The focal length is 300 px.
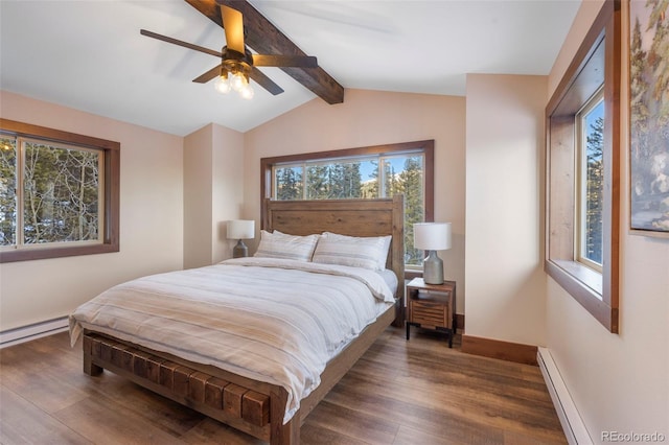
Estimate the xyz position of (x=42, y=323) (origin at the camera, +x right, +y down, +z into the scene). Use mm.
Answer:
(-3056, 1055, 3180)

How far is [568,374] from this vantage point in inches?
75.6

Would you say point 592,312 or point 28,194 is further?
point 28,194

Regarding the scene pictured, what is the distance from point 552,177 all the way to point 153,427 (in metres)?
3.26

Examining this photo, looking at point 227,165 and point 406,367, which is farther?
point 227,165

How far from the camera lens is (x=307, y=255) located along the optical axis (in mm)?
3490

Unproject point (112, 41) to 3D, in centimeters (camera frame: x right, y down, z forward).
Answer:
(-188, -153, 257)

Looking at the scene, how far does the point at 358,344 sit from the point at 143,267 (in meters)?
3.27

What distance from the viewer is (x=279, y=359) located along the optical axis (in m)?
1.50

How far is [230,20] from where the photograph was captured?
182 cm

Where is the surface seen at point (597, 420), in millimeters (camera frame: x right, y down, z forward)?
(1246, 939, 1441)

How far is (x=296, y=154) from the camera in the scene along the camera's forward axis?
433 cm

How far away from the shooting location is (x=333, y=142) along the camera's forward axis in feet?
13.3

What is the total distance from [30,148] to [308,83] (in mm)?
3021

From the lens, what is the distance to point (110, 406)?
78.3 inches

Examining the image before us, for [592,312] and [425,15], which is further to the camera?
[425,15]

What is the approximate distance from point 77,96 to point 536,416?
16.0ft

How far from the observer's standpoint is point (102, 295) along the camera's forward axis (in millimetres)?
2289

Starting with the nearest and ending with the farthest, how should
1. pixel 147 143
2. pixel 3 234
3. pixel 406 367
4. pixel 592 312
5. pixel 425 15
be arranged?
pixel 592 312
pixel 425 15
pixel 406 367
pixel 3 234
pixel 147 143

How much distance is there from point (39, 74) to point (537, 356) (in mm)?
5058

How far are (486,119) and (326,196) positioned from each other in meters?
2.21

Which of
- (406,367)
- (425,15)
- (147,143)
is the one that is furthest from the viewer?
(147,143)

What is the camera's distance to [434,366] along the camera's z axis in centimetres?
254
